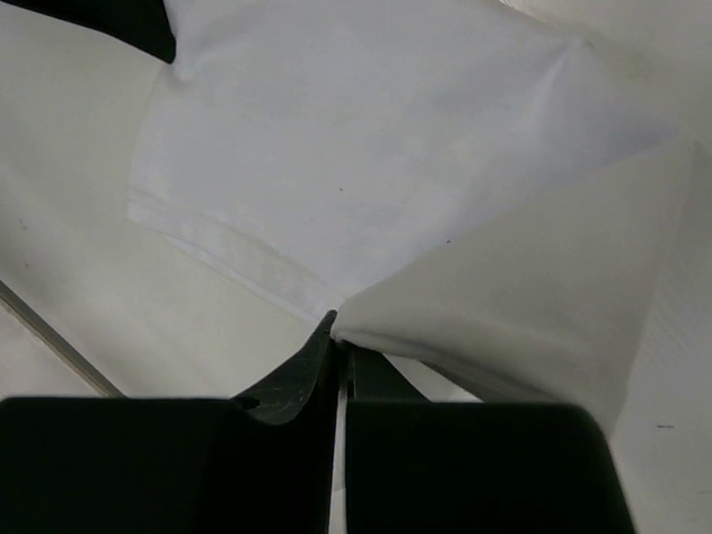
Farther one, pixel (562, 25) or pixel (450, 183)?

Pixel (450, 183)

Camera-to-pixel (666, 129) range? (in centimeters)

16.5 cm

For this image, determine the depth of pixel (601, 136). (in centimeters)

17.4 cm

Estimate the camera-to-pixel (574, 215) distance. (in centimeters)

17.2 cm

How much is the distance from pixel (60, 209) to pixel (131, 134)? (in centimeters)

10.1 cm

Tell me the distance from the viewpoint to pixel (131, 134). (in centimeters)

26.0 cm

